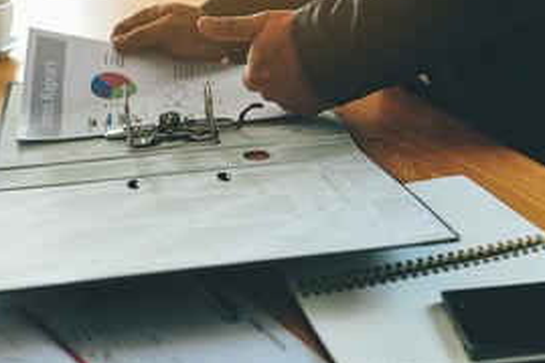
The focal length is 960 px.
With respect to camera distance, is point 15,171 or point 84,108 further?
point 84,108

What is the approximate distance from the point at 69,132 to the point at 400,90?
1.27 ft

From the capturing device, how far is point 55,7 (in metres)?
1.61

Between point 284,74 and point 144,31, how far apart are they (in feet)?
0.83

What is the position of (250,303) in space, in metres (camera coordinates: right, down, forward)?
(-0.01, 0.08, 0.64)

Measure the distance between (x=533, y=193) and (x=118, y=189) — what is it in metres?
0.35

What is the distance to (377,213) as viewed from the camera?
69 centimetres

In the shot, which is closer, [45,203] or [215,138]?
[45,203]

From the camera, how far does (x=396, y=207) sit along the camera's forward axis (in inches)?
27.5

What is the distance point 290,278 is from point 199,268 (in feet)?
0.24

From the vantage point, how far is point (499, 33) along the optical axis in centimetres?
90

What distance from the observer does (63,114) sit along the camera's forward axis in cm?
99

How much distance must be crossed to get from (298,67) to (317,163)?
13 cm

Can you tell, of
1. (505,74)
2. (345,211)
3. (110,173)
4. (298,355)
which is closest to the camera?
(298,355)

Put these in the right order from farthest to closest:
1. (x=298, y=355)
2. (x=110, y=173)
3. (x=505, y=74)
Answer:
(x=505, y=74), (x=110, y=173), (x=298, y=355)

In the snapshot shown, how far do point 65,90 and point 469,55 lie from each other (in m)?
0.43

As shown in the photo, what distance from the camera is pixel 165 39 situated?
44.4 inches

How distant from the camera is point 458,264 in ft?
2.20

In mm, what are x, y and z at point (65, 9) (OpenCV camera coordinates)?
(-334, -280, 1595)

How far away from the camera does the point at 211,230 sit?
668mm

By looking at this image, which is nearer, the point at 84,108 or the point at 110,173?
the point at 110,173

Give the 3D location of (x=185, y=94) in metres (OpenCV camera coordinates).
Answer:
(-0.09, -0.09, 1.03)

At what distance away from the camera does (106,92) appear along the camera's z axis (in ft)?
3.37
